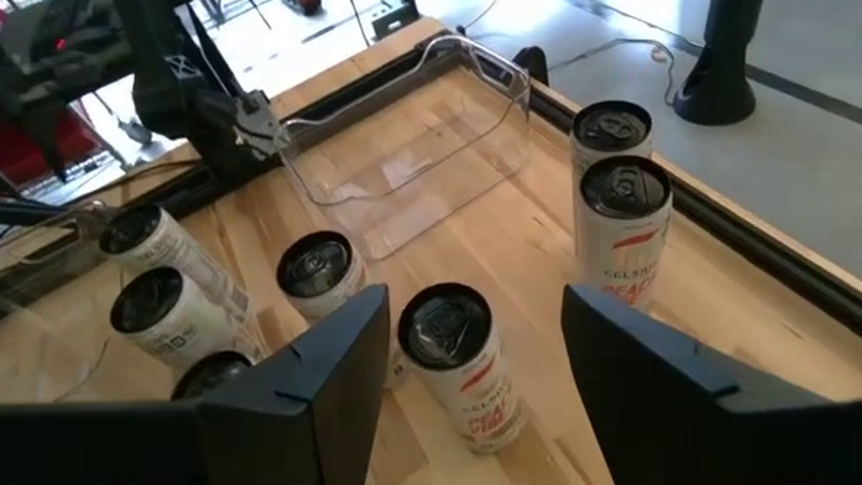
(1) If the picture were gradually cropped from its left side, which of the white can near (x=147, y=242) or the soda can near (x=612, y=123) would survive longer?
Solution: the soda can
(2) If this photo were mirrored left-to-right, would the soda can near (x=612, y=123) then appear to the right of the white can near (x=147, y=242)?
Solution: no
